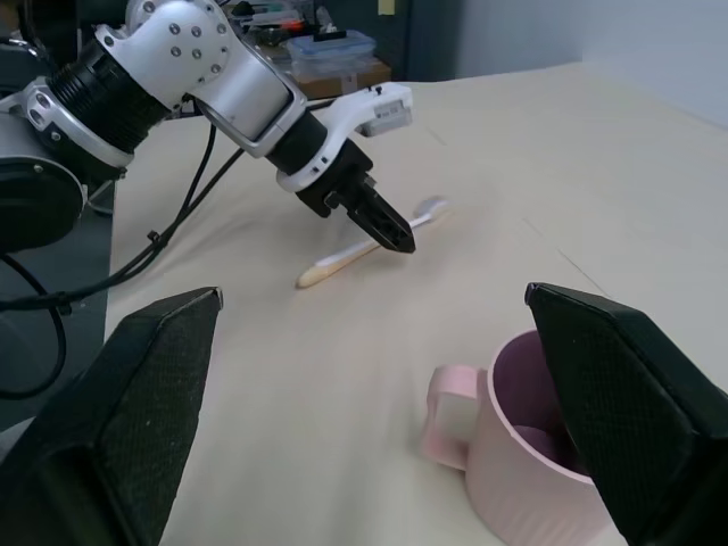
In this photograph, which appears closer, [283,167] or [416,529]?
[416,529]

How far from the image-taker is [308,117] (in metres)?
0.322

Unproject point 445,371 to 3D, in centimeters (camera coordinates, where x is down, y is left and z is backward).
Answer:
(5.3, -4.7, -24.1)

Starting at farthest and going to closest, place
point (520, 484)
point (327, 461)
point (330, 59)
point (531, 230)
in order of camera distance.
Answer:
point (330, 59)
point (531, 230)
point (327, 461)
point (520, 484)

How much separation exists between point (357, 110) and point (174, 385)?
1.008 ft

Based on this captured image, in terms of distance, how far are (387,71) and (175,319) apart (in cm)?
105.0

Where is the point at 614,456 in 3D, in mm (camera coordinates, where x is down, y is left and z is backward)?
(29, -41, -71)

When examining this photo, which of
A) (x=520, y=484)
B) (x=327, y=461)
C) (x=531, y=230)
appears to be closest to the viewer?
(x=520, y=484)

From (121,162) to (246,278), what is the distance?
0.144 meters

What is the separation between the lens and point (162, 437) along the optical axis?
69 millimetres

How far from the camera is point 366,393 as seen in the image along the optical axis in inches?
12.06

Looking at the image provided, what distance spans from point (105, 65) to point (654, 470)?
31.3 centimetres

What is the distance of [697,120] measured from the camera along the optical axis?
629 millimetres

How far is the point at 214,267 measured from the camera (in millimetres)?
413

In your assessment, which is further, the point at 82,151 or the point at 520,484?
the point at 82,151

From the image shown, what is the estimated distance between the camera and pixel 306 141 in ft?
1.059

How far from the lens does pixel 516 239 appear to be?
16.99 inches

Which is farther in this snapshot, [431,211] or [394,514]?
[431,211]

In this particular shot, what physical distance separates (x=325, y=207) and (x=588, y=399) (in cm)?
30.4

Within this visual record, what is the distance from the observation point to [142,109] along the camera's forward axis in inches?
11.02

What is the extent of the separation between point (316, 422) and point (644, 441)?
24.8 cm

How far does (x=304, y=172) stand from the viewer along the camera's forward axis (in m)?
0.331

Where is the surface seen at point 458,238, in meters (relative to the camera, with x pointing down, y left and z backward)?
(-0.033, -0.097, -0.434)
